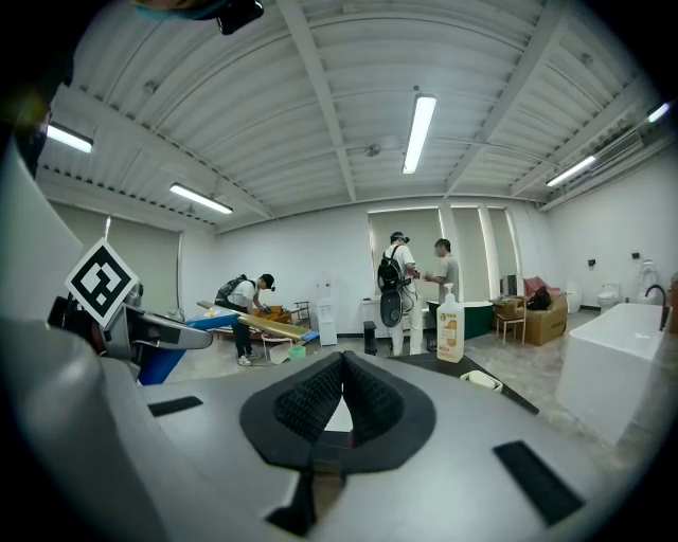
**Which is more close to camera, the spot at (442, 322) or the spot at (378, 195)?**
the spot at (442, 322)

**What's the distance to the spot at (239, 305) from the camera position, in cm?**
199 cm

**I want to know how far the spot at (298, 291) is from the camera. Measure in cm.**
344 cm

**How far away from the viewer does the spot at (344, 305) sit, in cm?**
327 cm

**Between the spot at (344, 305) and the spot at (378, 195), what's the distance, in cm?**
238 cm

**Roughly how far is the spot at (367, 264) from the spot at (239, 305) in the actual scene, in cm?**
239 cm

